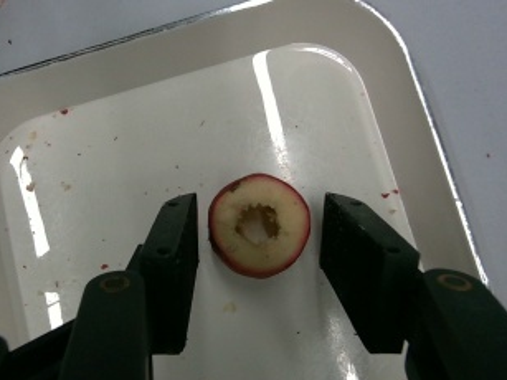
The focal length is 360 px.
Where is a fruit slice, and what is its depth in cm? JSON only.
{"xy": [260, 210], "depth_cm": 10.2}
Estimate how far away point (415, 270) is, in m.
0.067
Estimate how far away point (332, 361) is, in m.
0.112
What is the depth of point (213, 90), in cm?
12.3
